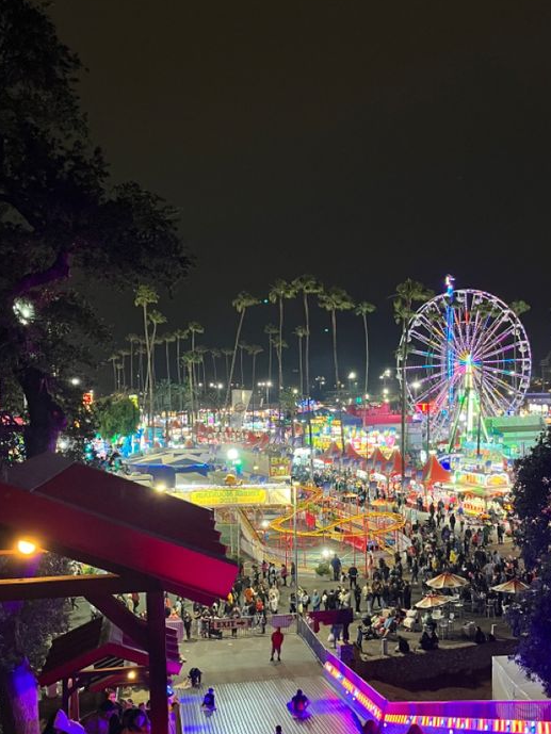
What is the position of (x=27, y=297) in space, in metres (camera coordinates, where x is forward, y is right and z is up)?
(12.38, -4.36, 1.20)

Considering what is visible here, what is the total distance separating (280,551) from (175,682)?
48.4 feet

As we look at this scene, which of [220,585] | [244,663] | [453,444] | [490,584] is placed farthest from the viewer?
[453,444]

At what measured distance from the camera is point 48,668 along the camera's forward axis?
9272mm

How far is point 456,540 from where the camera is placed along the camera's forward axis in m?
30.4

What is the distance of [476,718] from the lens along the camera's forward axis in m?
11.2

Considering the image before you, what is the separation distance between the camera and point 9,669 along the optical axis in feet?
35.9

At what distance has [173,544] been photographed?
11.7 feet

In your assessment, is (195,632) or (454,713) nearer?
(454,713)

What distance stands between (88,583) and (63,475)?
3.06 feet

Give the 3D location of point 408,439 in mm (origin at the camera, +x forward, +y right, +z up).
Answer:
(75270, 14592, -7984)

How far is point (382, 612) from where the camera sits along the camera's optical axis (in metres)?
21.8

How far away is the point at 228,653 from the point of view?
19.1 meters

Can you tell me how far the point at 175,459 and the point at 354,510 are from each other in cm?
914

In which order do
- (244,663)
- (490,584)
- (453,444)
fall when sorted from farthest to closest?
1. (453,444)
2. (490,584)
3. (244,663)

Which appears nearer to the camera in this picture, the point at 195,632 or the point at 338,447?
the point at 195,632

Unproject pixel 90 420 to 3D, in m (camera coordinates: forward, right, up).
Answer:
(14.45, -3.86, -1.13)

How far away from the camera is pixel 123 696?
58.9 feet

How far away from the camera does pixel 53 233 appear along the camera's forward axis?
39.4 ft

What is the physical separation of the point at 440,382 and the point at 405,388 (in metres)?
2.48

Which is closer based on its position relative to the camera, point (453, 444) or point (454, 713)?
point (454, 713)

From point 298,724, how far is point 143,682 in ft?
10.9

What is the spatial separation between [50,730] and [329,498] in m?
28.8
